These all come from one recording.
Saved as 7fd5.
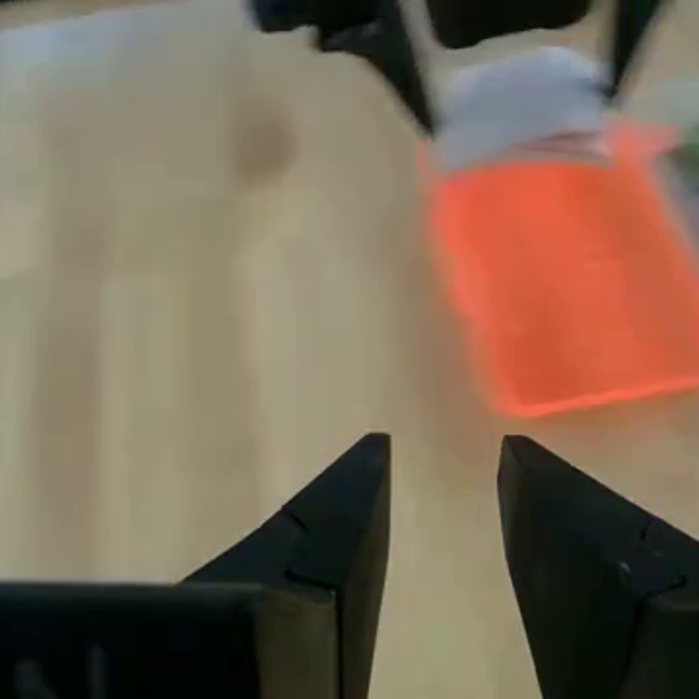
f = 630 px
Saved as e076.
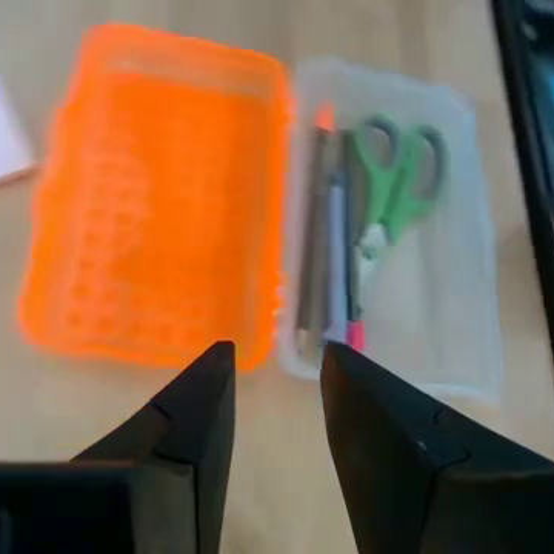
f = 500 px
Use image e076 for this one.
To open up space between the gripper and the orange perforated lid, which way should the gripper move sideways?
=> right
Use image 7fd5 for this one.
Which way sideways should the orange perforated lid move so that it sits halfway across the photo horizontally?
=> left
